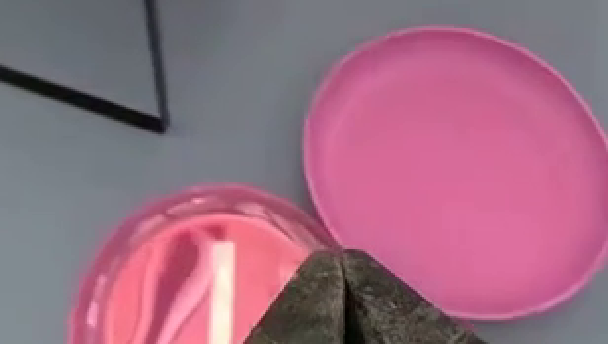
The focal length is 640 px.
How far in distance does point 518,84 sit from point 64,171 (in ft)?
0.98

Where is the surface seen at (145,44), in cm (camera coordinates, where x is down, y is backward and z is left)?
(-8.5, -42.1, 10.6)

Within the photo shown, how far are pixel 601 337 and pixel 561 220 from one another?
7.1cm

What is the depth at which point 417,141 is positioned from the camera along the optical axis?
0.41 meters

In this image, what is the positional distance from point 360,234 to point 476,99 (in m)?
0.13

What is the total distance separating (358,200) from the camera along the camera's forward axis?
389mm

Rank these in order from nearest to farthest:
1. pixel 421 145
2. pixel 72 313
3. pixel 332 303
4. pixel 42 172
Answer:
pixel 332 303, pixel 72 313, pixel 42 172, pixel 421 145

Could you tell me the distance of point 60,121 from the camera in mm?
391

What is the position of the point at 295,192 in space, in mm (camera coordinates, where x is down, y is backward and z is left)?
(12, -391, 6)

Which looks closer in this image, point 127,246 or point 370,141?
point 127,246

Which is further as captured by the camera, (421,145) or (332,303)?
(421,145)

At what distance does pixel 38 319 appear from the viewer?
34.3 cm

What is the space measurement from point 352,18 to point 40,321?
0.28 m

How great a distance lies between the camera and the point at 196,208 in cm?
37.5

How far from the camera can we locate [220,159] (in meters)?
0.39

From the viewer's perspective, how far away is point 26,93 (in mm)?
395

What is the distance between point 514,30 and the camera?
1.522 feet

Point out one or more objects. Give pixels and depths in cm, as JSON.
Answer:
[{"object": "pink plate", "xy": [466, 169], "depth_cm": 40.9}]
